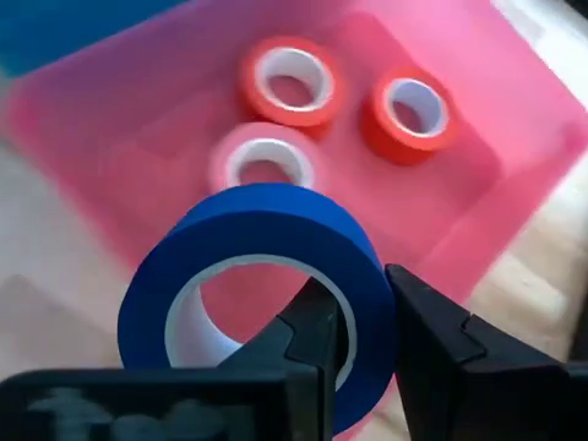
Along the viewing direction, how far away is the blue tape roll near column 254, row 288? Roughly is fine. Don't use digits.
Answer:
twenty-three centimetres
Distance to point column 350, row 108 exceeds distance to point column 169, row 343 by how much? Roughly is fine. Don't use digits.
Answer:
eighteen centimetres
distance from camera to point column 305, row 76? Roughly is fine. Don't use digits.
Answer:
twenty-six centimetres
